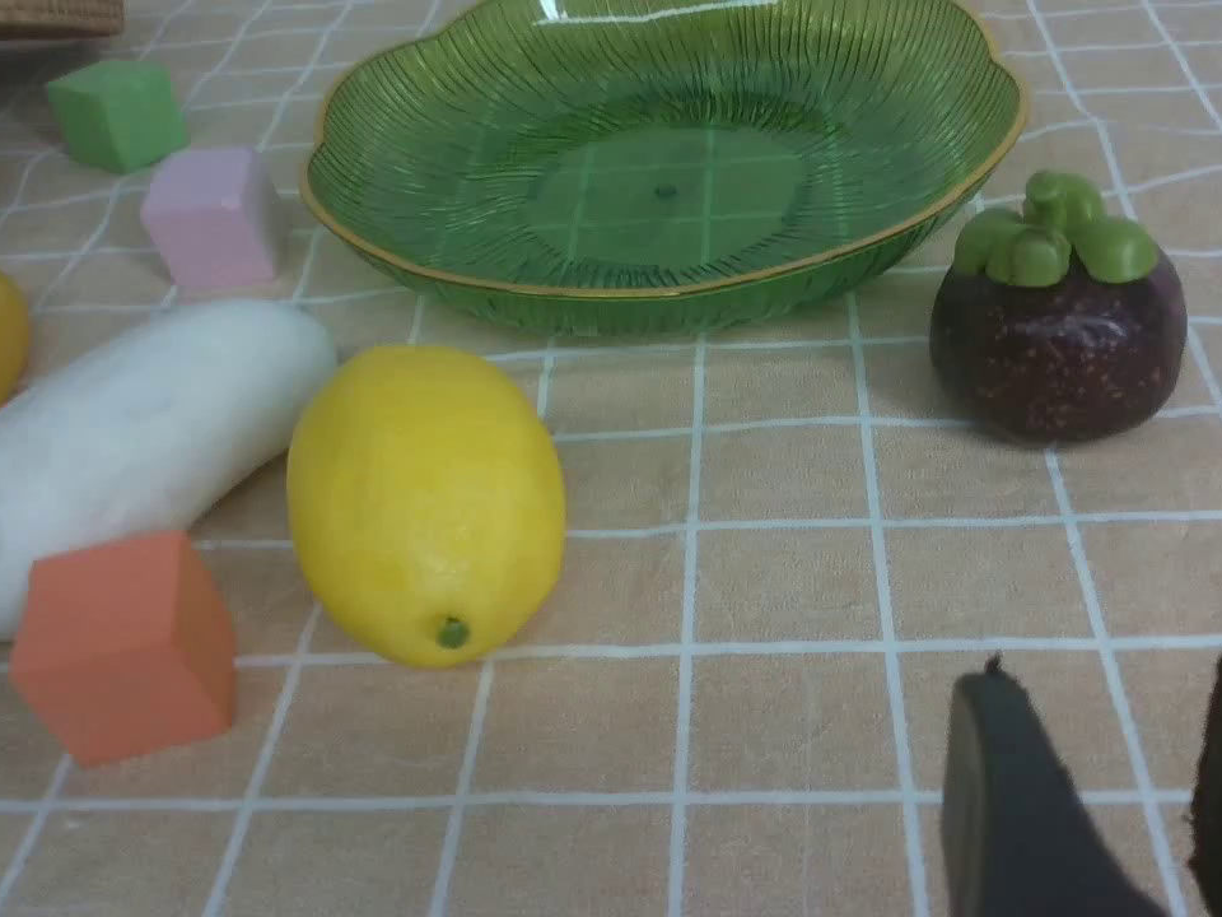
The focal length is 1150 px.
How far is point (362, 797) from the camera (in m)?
0.26
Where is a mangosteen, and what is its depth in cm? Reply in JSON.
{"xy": [1058, 336], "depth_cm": 28.1}
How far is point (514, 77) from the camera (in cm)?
48.0
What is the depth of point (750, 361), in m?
0.35
